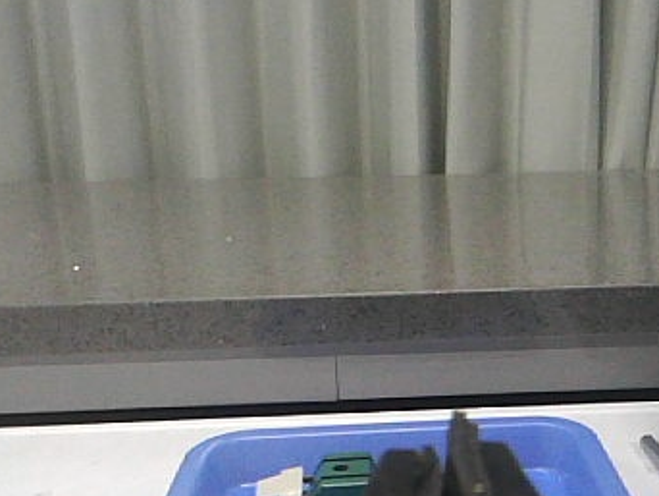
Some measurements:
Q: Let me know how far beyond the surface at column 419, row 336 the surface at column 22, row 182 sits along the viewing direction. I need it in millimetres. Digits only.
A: 645
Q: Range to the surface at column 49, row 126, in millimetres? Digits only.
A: 1370
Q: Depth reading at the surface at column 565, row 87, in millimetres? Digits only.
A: 1268
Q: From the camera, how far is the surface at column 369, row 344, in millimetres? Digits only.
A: 730
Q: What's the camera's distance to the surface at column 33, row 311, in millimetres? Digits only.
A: 734
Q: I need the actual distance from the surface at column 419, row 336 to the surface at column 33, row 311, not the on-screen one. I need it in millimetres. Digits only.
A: 287
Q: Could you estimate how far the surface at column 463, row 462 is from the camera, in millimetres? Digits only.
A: 107
